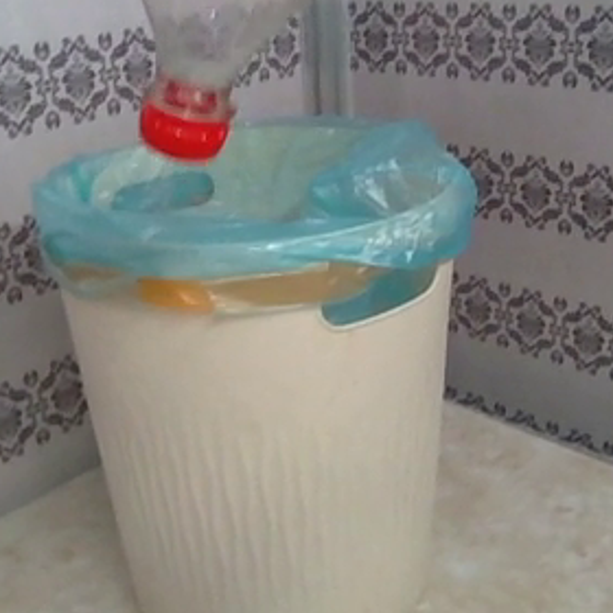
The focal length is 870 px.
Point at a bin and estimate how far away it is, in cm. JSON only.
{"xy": [259, 366], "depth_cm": 44.6}
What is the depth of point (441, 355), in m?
0.536
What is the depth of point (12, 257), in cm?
69.8
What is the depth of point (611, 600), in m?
0.586
